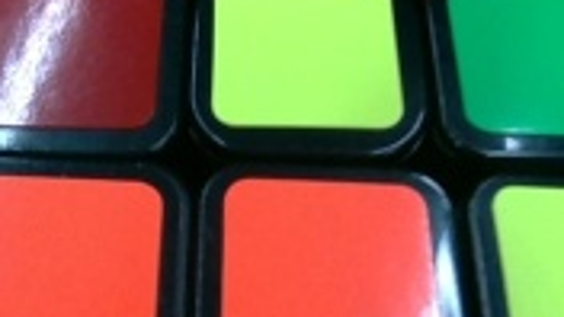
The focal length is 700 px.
Along the viewing direction, how far away is pixel [75, 260]?
About 60 millimetres from the camera.
Does the cube @ [322, 142] lie beyond 30 millimetres of the camera? Return a boolean.
True
What's the camera's distance to pixel [437, 228]?
It's about 65 millimetres away.
